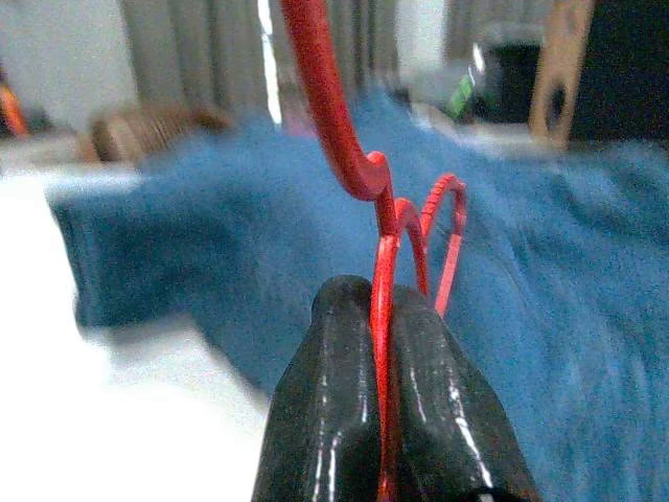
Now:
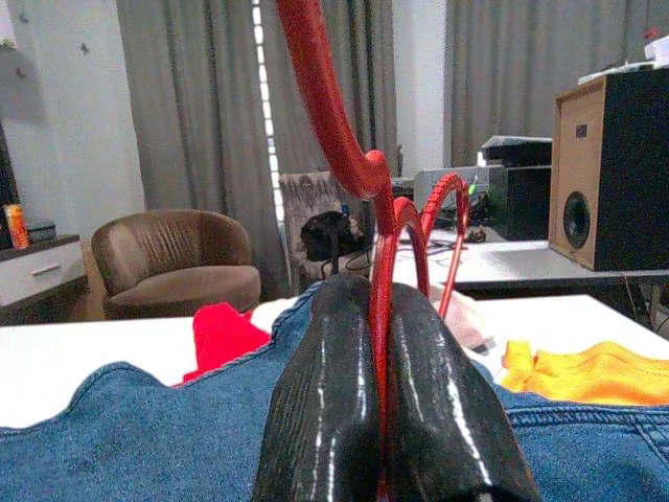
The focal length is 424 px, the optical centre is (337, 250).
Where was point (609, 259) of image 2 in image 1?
[578, 143]
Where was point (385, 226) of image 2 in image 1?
on the gripper
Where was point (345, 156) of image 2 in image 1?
on the gripper
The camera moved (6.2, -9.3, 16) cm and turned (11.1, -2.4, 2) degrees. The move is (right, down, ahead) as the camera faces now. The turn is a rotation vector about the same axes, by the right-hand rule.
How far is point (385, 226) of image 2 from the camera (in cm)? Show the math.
In image 1: it moves with the camera, so can't triangulate
Depth ≈ 9.0 cm
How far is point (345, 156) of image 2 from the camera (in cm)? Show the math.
In image 1: it moves with the camera, so can't triangulate
Depth ≈ 6.5 cm
